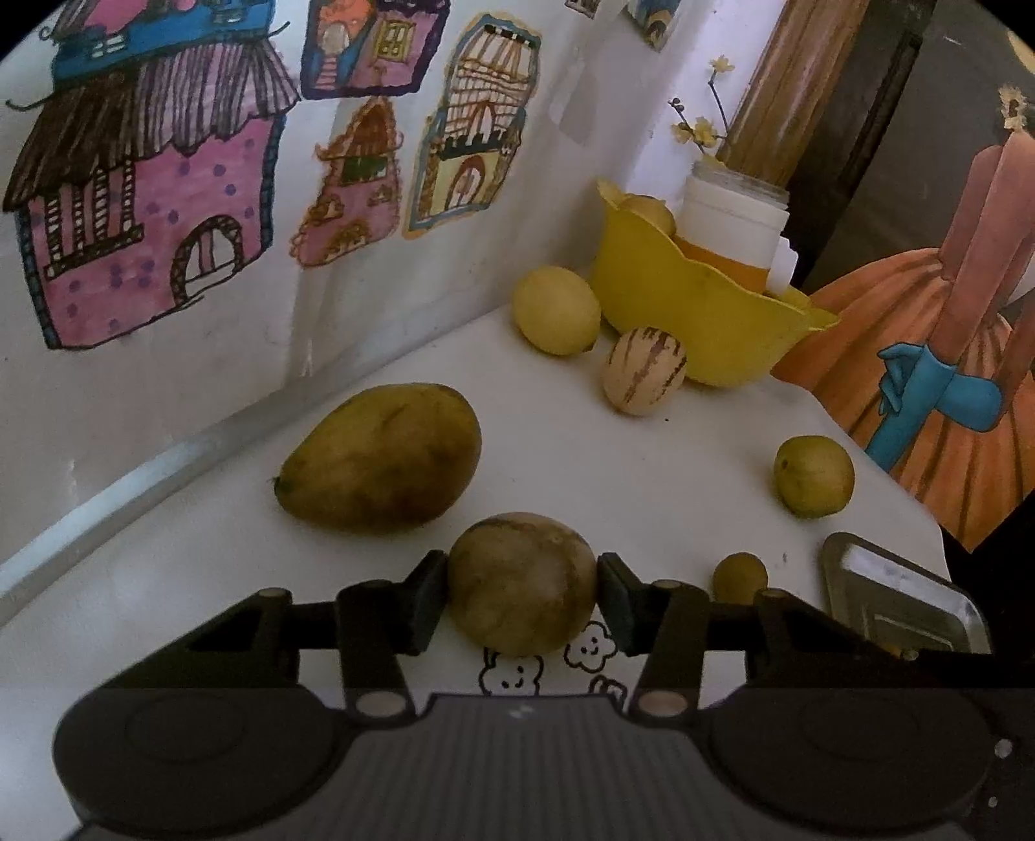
Q: Please estimate how far the small round fruit located at [740, 576] lies from the mango located at [381, 455]. Answer in mm.
A: 161 millimetres
Q: Please estimate how far the metal tray located at [899, 601] lies from the pale striped melon located at [643, 378]. Answer in mm.
A: 247 millimetres
Q: Please estimate how far the yellow lemon located at [556, 310] lies from the yellow bowl located at [698, 316]. Answer in mm.
A: 96 millimetres
Q: What distance separates the mango from the camera in mm?
A: Estimated at 144 millimetres.
